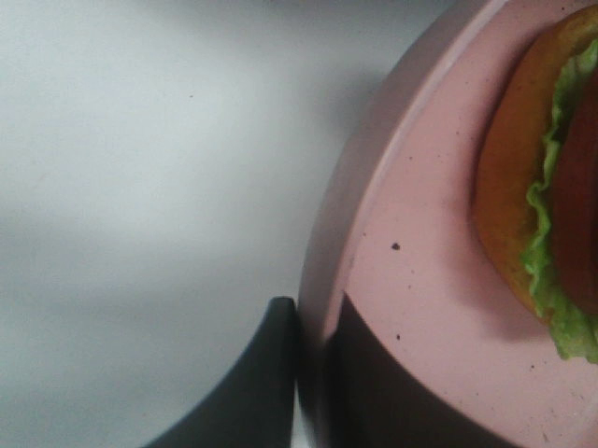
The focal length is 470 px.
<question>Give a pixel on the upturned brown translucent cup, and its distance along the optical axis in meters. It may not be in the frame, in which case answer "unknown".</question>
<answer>unknown</answer>
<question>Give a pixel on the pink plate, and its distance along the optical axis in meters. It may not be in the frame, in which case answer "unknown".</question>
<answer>x=411, y=281, 0.133 meters</answer>
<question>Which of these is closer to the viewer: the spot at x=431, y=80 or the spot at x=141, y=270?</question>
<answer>spot at x=431, y=80</answer>
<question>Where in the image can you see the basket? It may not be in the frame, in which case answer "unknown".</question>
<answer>unknown</answer>
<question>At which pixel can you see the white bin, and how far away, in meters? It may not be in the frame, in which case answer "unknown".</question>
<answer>unknown</answer>
